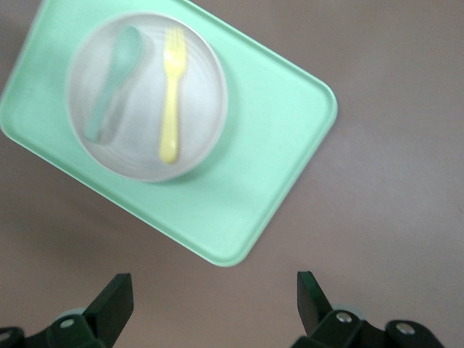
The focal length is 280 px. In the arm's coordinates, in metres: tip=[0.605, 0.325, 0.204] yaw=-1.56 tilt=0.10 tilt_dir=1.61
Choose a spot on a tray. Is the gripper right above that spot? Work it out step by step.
Tray: at (216, 208)
Going straight down, the gripper lands at: (240, 202)
Offset right in the picture ≈ -0.032 m
Offset up in the picture ≈ -0.009 m
Picture right, in the arm's axes = (cos(yaw), sin(yaw)) = (cos(-1.56), sin(-1.56)) = (0.011, -1.000)
Picture up, in the arm's axes = (-sin(yaw), cos(yaw)) = (1.000, 0.011)
Move = offset right × picture right + offset up × picture up = -0.032 × (0.011, -1.000) + (-0.009) × (1.000, 0.011) = (-0.009, 0.032) m
Goal = tip + move = (0.605, 0.325) + (-0.009, 0.032) = (0.596, 0.357) m
Length of the move = √((-0.009)² + 0.032²) = 0.033 m
Lined up (within 0.02 m)? 0.033 ≥ 0.02, so no
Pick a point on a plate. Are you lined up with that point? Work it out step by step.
Plate: at (126, 148)
Going straight down, the gripper lands at: (240, 202)
Offset right in the picture ≈ -0.149 m
Offset up in the picture ≈ 0.072 m
Picture right, in the arm's axes = (cos(yaw), sin(yaw)) = (cos(-1.56), sin(-1.56)) = (0.011, -1.000)
Picture up, in the arm's axes = (-sin(yaw), cos(yaw)) = (1.000, 0.011)
Move = offset right × picture right + offset up × picture up = -0.149 × (0.011, -1.000) + 0.072 × (1.000, 0.011) = (0.070, 0.150) m
Goal = tip + move = (0.605, 0.325) + (0.070, 0.150) = (0.675, 0.475) m
Length of the move = √(0.070² + 0.150²) = 0.166 m
Lined up (within 0.02 m)? 0.166 ≥ 0.02, so no
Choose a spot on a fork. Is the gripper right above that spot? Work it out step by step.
Fork: at (175, 54)
Going straight down, the gripper lands at: (240, 202)
Offset right in the picture ≈ -0.079 m
Offset up in the picture ≈ 0.186 m
Picture right, in the arm's axes = (cos(yaw), sin(yaw)) = (cos(-1.56), sin(-1.56)) = (0.011, -1.000)
Picture up, in the arm's axes = (-sin(yaw), cos(yaw)) = (1.000, 0.011)
Move = offset right × picture right + offset up × picture up = -0.079 × (0.011, -1.000) + 0.186 × (1.000, 0.011) = (0.185, 0.081) m
Goal = tip + move = (0.605, 0.325) + (0.185, 0.081) = (0.790, 0.406) m
Length of the move = √(0.185² + 0.081²) = 0.202 m
Lined up (within 0.02 m)? 0.202 ≥ 0.02, so no
